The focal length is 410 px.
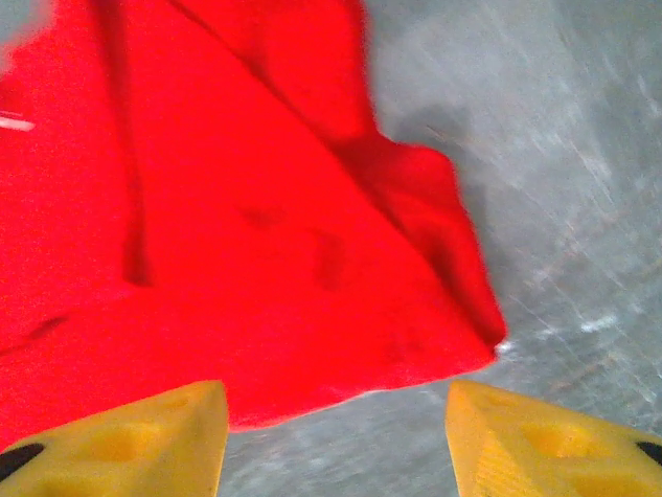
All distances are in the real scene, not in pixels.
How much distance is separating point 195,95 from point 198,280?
0.082m

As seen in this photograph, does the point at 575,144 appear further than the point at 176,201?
No

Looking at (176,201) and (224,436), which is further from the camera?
(176,201)

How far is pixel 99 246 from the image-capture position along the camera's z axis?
0.654 ft

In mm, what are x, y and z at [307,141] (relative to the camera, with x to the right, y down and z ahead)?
(-9, -43, 165)

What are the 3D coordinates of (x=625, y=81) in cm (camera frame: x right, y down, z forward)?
(10.9, -6.2, 14.9)

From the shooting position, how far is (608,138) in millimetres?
155

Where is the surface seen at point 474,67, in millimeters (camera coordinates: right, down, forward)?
(56, -71, 159)

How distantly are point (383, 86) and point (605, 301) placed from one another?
130mm

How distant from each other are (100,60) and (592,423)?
0.712 feet

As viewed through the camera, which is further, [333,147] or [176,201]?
[176,201]

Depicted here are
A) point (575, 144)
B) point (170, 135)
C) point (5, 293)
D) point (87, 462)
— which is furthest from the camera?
point (5, 293)

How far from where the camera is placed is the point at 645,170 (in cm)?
15.4

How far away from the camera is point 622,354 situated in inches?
6.85

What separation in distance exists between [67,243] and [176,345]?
0.248 ft

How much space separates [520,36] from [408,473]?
21.1 centimetres

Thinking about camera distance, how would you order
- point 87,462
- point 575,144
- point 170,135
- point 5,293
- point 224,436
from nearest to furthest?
point 87,462 → point 224,436 → point 575,144 → point 170,135 → point 5,293

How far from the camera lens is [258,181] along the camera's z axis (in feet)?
0.572

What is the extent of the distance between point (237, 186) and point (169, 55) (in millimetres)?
62

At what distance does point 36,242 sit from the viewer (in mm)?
209

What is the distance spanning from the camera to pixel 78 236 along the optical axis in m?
0.203

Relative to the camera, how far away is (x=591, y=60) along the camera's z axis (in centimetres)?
14.9

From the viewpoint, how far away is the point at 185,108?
176mm
